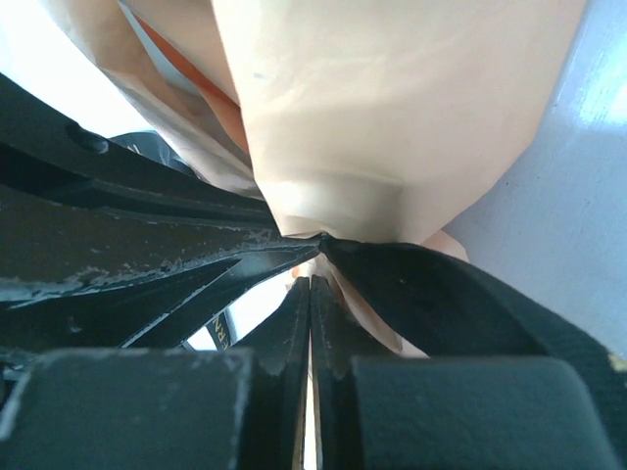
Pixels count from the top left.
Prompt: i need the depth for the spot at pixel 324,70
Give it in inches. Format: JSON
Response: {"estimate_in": 2.5}

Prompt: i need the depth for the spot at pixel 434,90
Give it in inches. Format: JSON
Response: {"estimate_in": 2.6}

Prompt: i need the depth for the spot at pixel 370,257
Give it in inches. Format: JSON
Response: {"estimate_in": 3.8}

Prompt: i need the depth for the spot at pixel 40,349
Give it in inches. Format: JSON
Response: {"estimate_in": 3.3}

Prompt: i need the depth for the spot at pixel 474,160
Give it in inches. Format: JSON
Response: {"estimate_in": 3.2}

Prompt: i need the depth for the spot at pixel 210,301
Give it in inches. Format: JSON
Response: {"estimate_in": 5.2}

